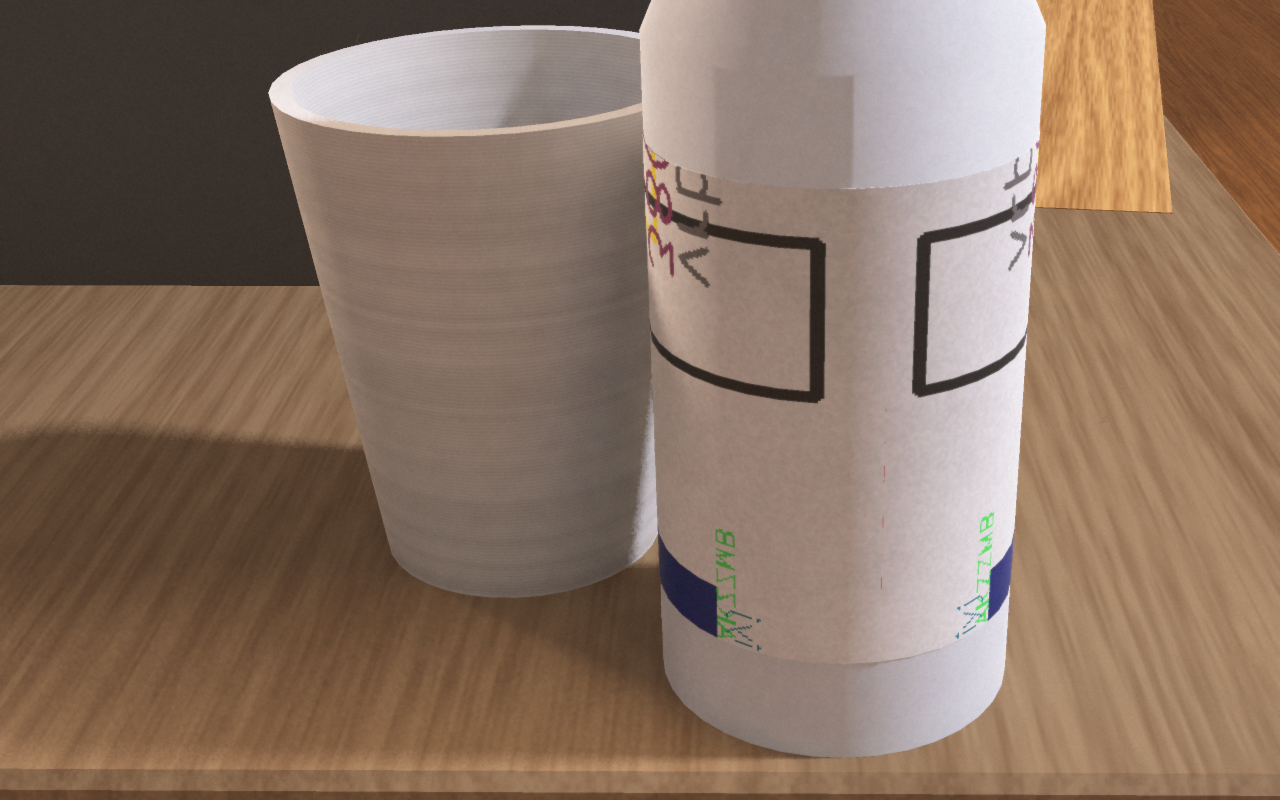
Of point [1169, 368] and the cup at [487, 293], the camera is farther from point [1169, 368].
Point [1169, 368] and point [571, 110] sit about 134 millimeters from each other.
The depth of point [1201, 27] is 4370 millimeters.
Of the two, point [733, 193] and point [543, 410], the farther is point [543, 410].
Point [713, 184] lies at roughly 198 millimeters from the camera.
